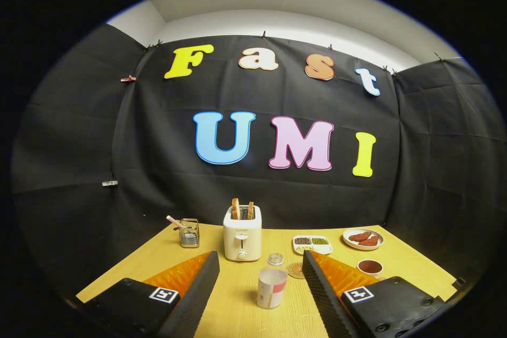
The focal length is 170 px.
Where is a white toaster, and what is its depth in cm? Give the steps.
Location: (242, 230)
Opposite edges: (223, 233), (261, 233)
Size in pixels = 261 − 223 = 38 px
True size ≈ 11.4 cm
Depth = focal length × true size ÷ size in pixels = 170 × 11.4 ÷ 38 = 51.0 cm
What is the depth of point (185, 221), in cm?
60.0
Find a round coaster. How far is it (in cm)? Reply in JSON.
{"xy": [294, 268], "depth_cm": 46.9}
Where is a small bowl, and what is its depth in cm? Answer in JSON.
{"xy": [353, 231], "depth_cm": 72.8}
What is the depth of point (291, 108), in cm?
83.5
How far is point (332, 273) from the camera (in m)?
0.096
